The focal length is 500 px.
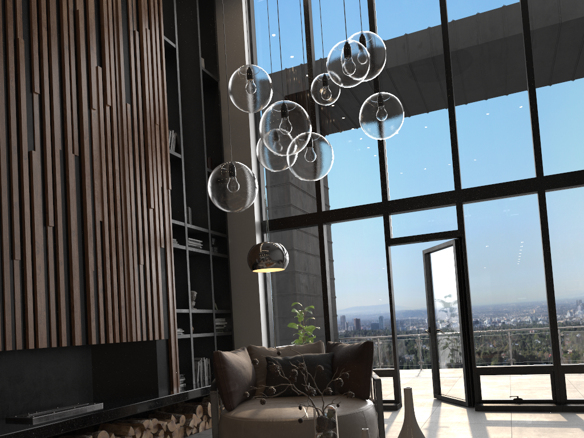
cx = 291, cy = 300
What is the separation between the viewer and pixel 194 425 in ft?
17.1

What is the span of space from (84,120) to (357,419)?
341 cm

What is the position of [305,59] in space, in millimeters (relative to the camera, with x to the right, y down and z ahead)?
(180, -3236, 6711)

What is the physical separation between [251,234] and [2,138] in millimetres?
3437

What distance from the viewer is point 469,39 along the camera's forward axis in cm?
588

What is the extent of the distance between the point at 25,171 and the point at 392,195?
4.07 m

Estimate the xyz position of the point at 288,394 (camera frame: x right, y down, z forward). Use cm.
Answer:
(-3, 86, 455)

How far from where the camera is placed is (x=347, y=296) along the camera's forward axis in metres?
6.39

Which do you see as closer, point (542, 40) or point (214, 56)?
point (542, 40)

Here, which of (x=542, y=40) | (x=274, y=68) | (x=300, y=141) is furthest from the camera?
(x=274, y=68)

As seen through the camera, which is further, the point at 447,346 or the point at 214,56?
the point at 214,56

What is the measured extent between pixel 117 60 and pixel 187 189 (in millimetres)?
1933

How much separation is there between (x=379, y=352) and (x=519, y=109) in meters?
3.22

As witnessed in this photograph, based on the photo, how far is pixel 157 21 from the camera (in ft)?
17.8

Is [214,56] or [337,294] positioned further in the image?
[214,56]

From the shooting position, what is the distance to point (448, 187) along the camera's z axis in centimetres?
593

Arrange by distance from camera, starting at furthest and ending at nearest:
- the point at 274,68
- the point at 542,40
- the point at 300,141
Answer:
the point at 274,68
the point at 542,40
the point at 300,141

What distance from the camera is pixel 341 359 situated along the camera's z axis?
4513mm

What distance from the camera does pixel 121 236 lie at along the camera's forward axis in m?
4.68

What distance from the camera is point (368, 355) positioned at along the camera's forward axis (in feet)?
14.1

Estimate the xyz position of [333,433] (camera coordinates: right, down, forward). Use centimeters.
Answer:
(20, 65, 245)

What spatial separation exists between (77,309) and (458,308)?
13.5 ft

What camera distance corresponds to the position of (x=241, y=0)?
6821 millimetres
